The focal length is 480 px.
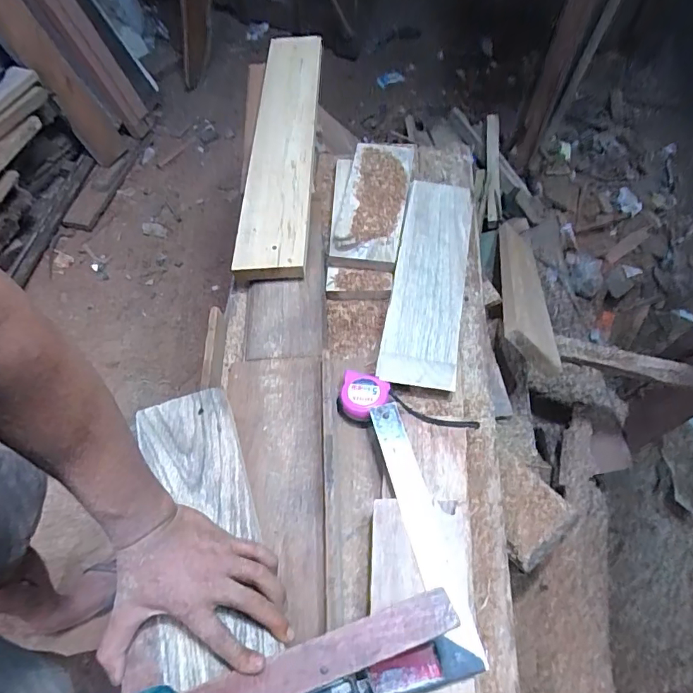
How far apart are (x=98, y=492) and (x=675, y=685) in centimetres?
153.0

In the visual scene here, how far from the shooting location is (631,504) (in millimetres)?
1454

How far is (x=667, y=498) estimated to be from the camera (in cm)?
141.3

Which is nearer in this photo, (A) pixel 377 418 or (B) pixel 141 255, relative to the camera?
(A) pixel 377 418

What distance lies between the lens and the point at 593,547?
3.626ft

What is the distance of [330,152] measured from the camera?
1.012 m

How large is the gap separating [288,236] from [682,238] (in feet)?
6.033

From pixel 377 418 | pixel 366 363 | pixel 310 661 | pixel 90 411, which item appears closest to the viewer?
pixel 90 411

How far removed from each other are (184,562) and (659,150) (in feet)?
7.862

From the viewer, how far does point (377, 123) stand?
77.99 inches

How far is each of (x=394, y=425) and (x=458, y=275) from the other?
27.1cm

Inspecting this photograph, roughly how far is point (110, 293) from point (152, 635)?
4.474 ft

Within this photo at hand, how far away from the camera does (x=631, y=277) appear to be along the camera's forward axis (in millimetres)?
1664

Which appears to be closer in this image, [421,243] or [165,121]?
[421,243]

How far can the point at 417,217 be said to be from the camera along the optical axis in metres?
0.820

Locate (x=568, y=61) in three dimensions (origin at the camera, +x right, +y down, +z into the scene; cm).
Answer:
(60.2, -77.5, 131.4)

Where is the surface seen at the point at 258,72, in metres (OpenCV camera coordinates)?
(-0.172, -0.537, 0.948)

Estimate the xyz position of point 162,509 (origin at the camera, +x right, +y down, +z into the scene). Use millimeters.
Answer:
(-173, 153, 455)

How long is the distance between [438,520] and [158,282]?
4.313 ft

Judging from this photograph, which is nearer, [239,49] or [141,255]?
[141,255]

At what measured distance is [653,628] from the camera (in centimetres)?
128.9

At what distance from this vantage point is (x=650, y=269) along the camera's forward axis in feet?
5.420

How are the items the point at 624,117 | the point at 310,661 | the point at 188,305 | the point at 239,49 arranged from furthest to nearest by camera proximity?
1. the point at 239,49
2. the point at 624,117
3. the point at 188,305
4. the point at 310,661
